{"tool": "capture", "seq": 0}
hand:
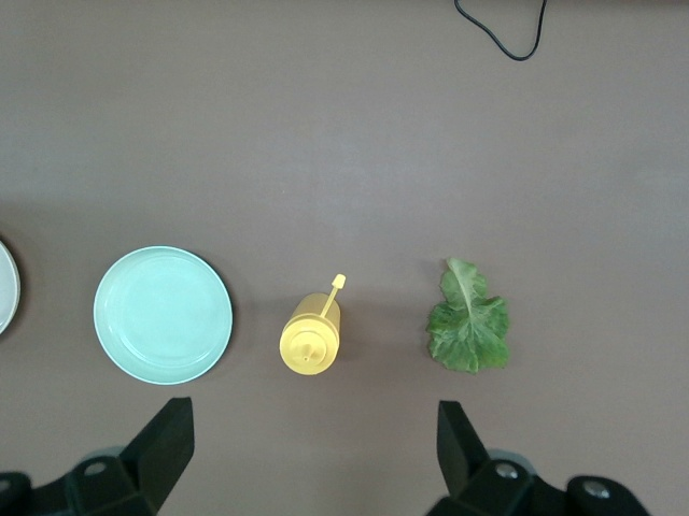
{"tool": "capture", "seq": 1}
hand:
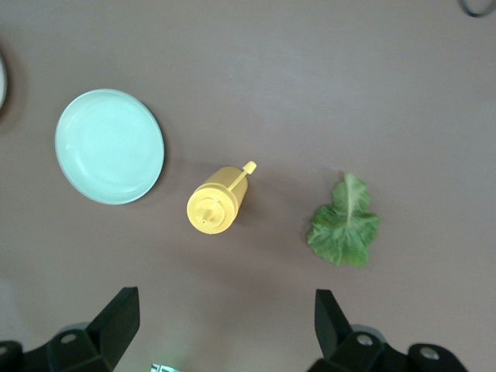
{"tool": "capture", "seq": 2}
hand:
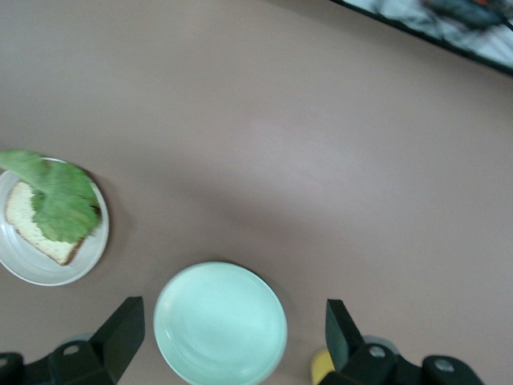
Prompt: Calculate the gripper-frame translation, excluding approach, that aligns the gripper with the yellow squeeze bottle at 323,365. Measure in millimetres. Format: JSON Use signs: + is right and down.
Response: {"right_mm": 110, "down_mm": 228}

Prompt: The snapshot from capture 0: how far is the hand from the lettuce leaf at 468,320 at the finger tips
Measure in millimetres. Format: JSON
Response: {"answer_mm": 446}

